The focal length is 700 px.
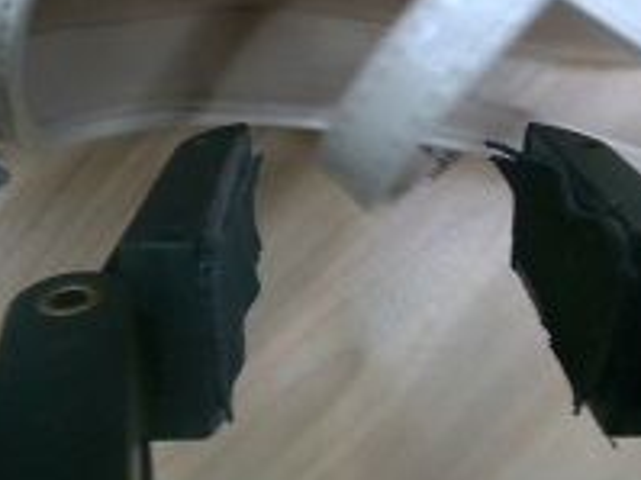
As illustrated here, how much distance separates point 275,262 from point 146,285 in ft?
0.23

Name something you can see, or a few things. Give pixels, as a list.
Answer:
- strap (465, 8)

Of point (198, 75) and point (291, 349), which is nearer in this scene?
point (198, 75)

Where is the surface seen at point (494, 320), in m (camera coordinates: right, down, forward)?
(0.039, 0.018, 0.157)

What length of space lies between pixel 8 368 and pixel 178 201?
2.9 centimetres

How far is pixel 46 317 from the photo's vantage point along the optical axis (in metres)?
0.07

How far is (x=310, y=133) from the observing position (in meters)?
0.15

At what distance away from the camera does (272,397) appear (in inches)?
6.03

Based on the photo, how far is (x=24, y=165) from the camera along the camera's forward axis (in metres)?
0.14

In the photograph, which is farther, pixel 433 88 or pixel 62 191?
pixel 62 191

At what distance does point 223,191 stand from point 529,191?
47 millimetres

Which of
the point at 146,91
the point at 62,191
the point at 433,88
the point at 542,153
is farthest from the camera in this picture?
the point at 62,191

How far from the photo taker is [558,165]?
0.318 feet

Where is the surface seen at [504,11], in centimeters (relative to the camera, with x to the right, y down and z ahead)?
(1.9, -2.4, 7.2)

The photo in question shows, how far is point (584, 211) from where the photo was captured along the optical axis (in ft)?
0.29

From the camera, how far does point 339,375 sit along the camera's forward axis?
15.4 centimetres

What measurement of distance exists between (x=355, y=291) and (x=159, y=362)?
0.07 m

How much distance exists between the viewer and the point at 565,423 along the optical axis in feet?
0.53
